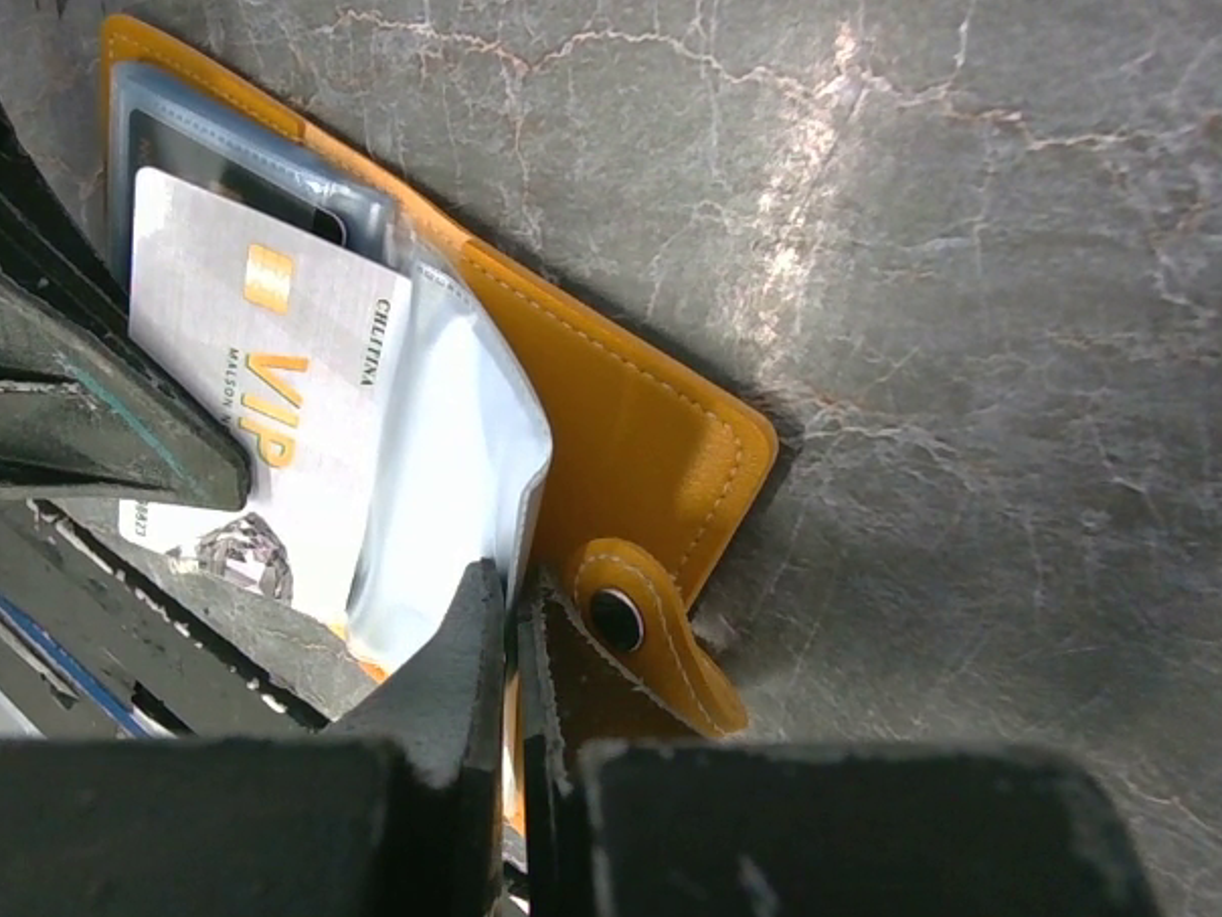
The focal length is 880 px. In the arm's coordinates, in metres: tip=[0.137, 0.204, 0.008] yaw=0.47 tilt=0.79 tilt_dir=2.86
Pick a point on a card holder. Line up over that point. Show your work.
Card holder: pixel (664, 446)
Where the gripper would land: (545, 560)
Error right in the picture ~ 0.024 m
Error up in the picture ~ 0.028 m
Picture right, in the arm's axes = (cos(yaw), sin(yaw)) = (cos(0.47), sin(0.47)) = (0.892, 0.453)
Picture up, in the arm's axes = (-sin(yaw), cos(yaw)) = (-0.453, 0.892)
Move = error right * picture right + error up * picture up = 0.024 * (0.892, 0.453) + 0.028 * (-0.453, 0.892) = (0.009, 0.036) m
Target = tip + move = (0.137, 0.204) + (0.009, 0.036) = (0.146, 0.240) m
Distance to move = sqrt(0.009**2 + 0.036**2) = 0.037 m
Lined up to begin with (within 0.02 m)? 0.037 >= 0.02, so no
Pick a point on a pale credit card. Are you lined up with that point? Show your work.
Pale credit card: pixel (270, 314)
Where the gripper would land: (545, 560)
Error right in the picture ~ -0.049 m
Error up in the picture ~ 0.041 m
Picture right, in the arm's axes = (cos(yaw), sin(yaw)) = (cos(0.47), sin(0.47)) = (0.892, 0.453)
Picture up, in the arm's axes = (-sin(yaw), cos(yaw)) = (-0.453, 0.892)
Move = error right * picture right + error up * picture up = -0.049 * (0.892, 0.453) + 0.041 * (-0.453, 0.892) = (-0.062, 0.014) m
Target = tip + move = (0.137, 0.204) + (-0.062, 0.014) = (0.075, 0.218) m
Distance to move = sqrt((-0.062)**2 + 0.014**2) = 0.064 m
Lined up (within 0.02 m)? 0.064 >= 0.02, so no
